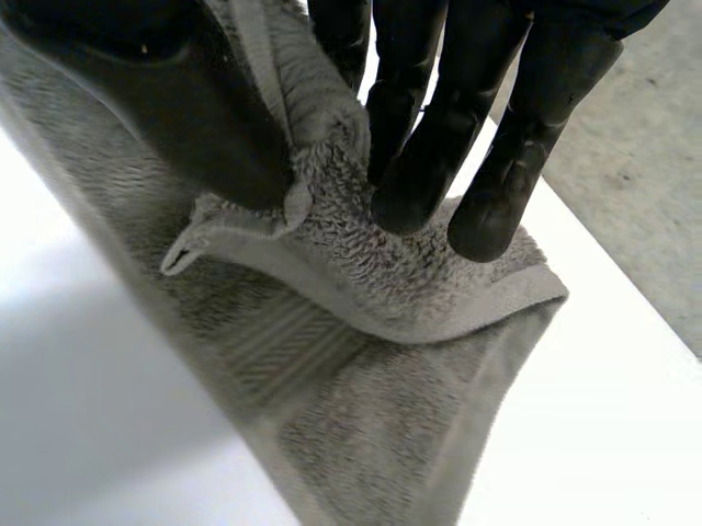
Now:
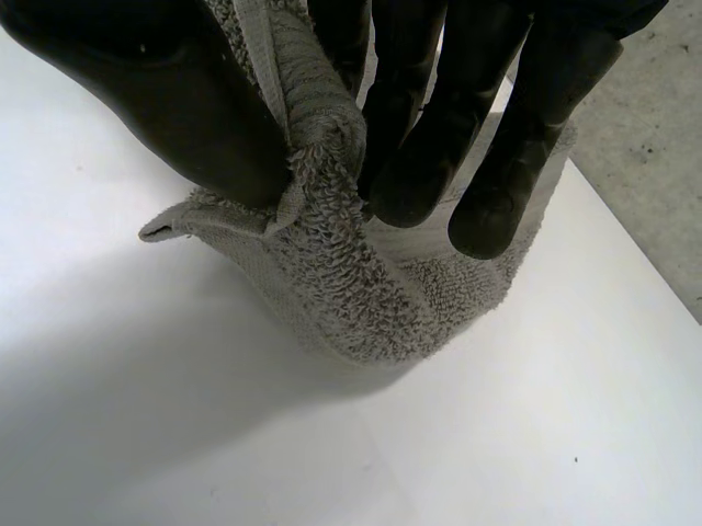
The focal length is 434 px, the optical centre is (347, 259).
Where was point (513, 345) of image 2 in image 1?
[557, 389]
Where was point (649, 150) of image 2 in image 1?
[625, 177]
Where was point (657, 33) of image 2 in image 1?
[626, 69]
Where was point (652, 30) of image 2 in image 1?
[621, 66]
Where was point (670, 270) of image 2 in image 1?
[652, 291]
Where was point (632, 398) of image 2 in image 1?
[660, 430]
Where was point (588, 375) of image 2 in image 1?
[621, 411]
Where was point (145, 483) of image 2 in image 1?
out of view
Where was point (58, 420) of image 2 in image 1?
out of view
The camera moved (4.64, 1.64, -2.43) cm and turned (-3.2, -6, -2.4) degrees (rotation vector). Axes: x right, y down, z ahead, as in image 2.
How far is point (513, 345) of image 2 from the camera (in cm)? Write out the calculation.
In image 1: (557, 389)
Lens distortion: small
Corrected for the turn = (557, 389) rotated by (3.2, 6, 2.4) degrees = (607, 380)
Parallax in x = 607 - 513 = 94 px
Pixels from centre = 607 - 347 = 260 px
Depth = (focal length * move right - pixels from centre * move ahead) / parallax = (434 * 4.64 - 260 * (-2.43)) / 94 = (2013.76 - (-631.8)) / 94 = 2645.56 / 94 = 28.1 cm
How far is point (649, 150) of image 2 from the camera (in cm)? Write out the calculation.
In image 1: (625, 177)
Lens distortion: small
Corrected for the turn = (625, 177) rotated by (3.2, 6, 2.4) degrees = (702, 158)
Parallax in x = 702 - 649 = 53 px
Pixels from centre = 702 - 347 = 355 px
Depth = (focal length * move right - pixels from centre * move ahead) / parallax = (434 * 4.64 - 355 * (-2.43)) / 53 = (2013.76 - (-862.65)) / 53 = 2876.41 / 53 = 54.3 cm
